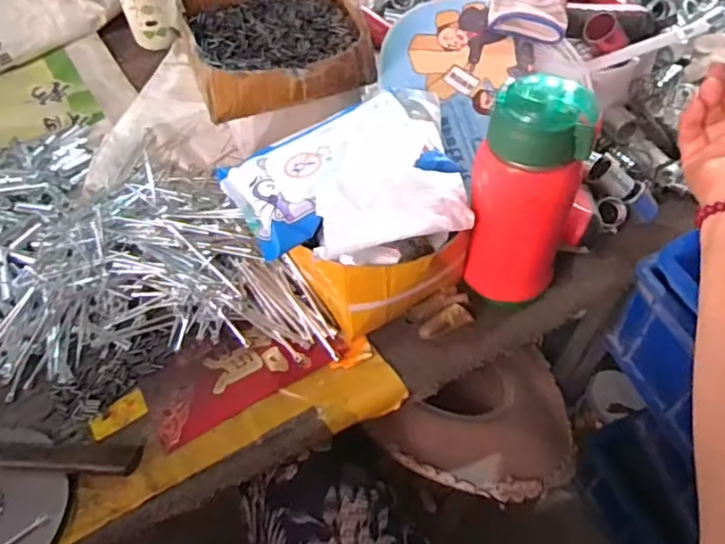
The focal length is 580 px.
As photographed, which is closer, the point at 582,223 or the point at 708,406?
the point at 708,406

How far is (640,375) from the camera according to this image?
627 mm

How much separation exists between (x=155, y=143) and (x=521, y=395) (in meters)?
0.55

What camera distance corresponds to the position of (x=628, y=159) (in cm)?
57.6

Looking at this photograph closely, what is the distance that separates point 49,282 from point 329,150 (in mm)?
288

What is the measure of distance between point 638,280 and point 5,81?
0.77m

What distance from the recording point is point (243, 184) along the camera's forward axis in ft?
1.52

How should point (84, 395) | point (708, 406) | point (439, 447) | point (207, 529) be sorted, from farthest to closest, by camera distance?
point (207, 529), point (439, 447), point (84, 395), point (708, 406)

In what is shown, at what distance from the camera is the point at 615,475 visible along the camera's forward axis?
0.75 meters

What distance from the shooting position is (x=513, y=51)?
22.69 inches

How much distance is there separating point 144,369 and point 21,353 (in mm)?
109

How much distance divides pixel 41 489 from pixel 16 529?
2.9 cm

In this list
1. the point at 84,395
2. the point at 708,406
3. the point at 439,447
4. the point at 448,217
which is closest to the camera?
the point at 708,406

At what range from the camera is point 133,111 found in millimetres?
684

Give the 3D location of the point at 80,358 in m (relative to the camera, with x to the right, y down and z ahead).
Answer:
(-0.246, 0.074, 0.504)

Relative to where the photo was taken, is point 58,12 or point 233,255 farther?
point 58,12

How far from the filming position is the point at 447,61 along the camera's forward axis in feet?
1.88

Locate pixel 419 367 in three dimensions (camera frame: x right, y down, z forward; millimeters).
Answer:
(48, 81, 496)

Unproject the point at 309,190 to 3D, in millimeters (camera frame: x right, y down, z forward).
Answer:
(-40, -63, 437)

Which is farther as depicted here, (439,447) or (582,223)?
(439,447)

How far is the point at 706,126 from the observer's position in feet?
1.55

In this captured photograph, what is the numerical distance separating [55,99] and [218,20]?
10.41 inches

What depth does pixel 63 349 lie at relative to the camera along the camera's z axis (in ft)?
1.66
